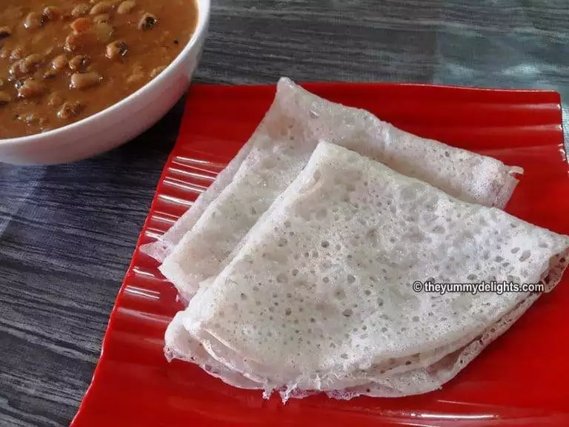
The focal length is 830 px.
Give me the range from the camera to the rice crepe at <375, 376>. Close to 32.2 cm.
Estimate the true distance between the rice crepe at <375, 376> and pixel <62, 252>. Straight line: 16.4 cm.
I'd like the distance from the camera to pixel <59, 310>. The camera is 37.3 cm from pixel <59, 310>.
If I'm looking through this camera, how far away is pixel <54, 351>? Around 36.1 cm.
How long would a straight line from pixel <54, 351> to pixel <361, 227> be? Straight line: 14.4 cm.
